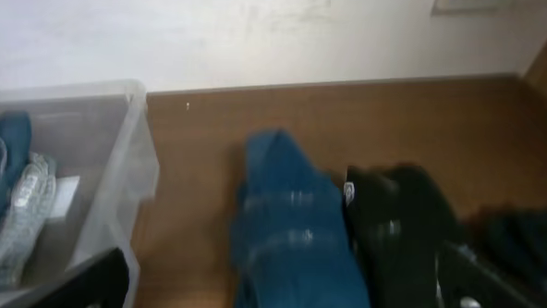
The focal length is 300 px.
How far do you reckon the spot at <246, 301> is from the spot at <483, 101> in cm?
About 58.1 cm apart.
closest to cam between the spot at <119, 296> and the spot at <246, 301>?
Going with the spot at <119, 296>.
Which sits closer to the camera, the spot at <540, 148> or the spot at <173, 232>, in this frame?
Should be the spot at <173, 232>.
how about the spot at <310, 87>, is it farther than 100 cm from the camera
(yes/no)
No
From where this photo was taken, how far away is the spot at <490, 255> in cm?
It's 34.5 cm away.
